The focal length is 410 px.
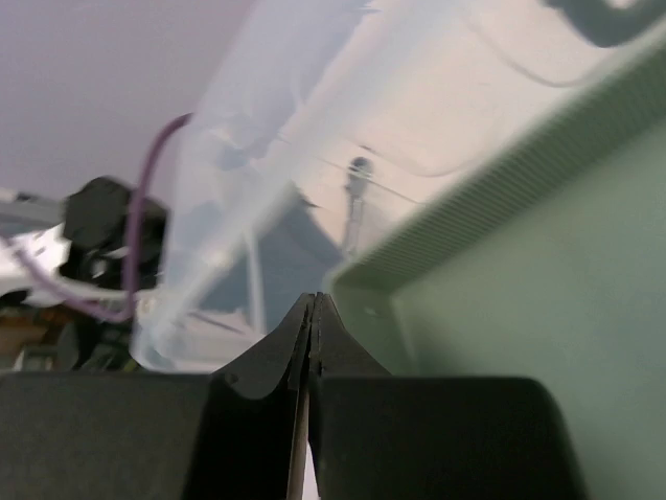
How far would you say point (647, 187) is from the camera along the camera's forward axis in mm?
201

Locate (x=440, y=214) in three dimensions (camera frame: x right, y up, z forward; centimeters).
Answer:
(6.3, 2.1, 24.1)

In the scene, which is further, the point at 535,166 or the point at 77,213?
the point at 77,213

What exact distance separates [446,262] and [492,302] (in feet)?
0.15

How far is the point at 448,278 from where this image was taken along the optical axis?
28.0cm

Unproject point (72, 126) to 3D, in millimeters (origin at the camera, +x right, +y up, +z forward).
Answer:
(-424, 202, 664)

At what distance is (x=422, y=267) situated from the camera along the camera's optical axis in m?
0.29

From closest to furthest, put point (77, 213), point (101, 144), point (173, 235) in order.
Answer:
1. point (77, 213)
2. point (173, 235)
3. point (101, 144)

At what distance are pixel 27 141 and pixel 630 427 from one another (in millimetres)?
838

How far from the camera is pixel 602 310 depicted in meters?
0.20

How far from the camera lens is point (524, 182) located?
225mm

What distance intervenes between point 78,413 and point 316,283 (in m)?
0.32

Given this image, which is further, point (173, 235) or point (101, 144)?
point (101, 144)

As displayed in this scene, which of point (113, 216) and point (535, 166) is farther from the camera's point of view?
point (113, 216)

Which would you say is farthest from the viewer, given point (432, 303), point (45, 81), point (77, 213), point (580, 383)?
point (45, 81)

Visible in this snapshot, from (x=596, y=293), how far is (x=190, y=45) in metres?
0.63

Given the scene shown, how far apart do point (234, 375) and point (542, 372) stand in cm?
20.1

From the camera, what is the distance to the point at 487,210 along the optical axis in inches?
9.53

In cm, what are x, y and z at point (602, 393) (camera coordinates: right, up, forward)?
(13.2, -7.0, 19.7)

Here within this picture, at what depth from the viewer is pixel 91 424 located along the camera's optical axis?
0.102 feet

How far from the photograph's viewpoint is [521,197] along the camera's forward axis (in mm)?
234

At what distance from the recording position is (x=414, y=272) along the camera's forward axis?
29.4 centimetres
